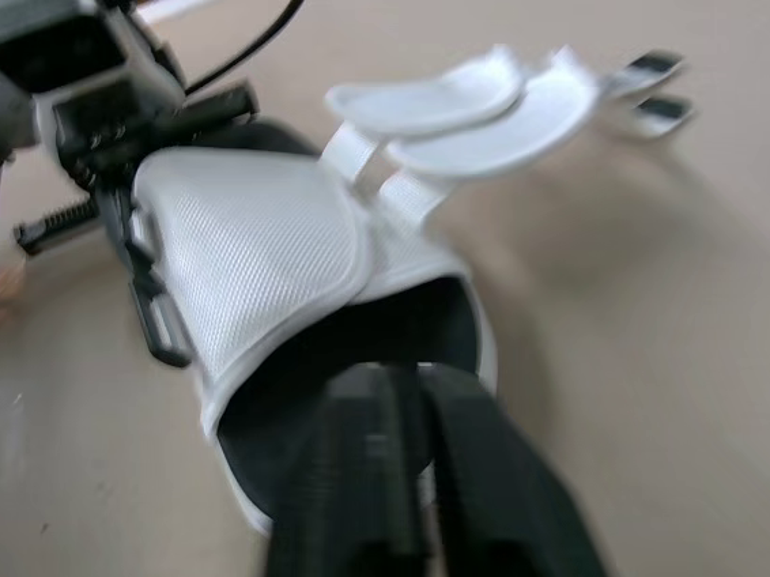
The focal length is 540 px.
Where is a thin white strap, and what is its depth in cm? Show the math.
Location: (350, 149)
Opposite edges: (335, 170), (362, 132)
Apparent size = sqrt((362 - 335)**2 + (170 - 132)**2) = 47 px
Physical size ~ 1.6 cm
Distance from the camera = focal length * physical size / apparent size = 540 * 1.6 / 47 = 18.4 cm
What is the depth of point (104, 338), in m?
0.245
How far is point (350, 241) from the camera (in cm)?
15.7
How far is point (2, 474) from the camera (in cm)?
20.2
